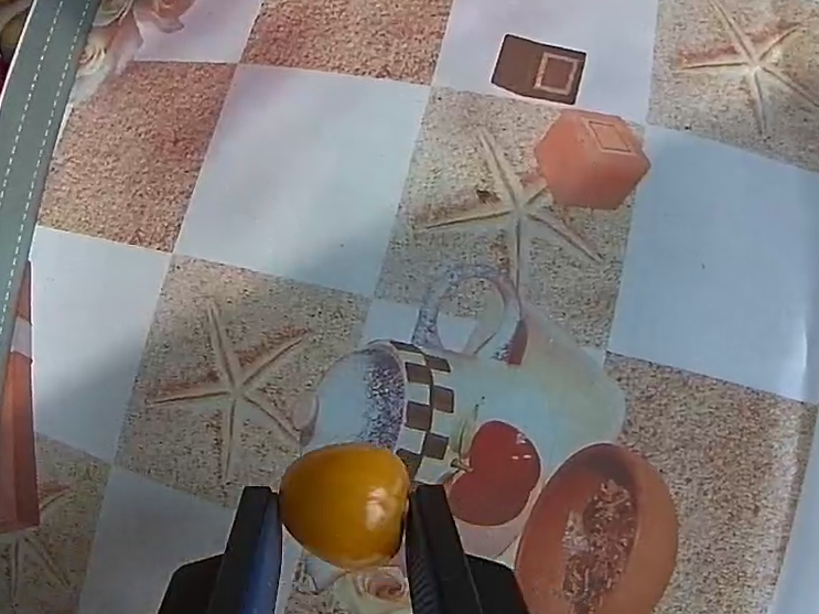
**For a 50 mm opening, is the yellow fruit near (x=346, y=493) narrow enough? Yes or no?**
yes

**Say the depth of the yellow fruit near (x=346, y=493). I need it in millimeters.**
109

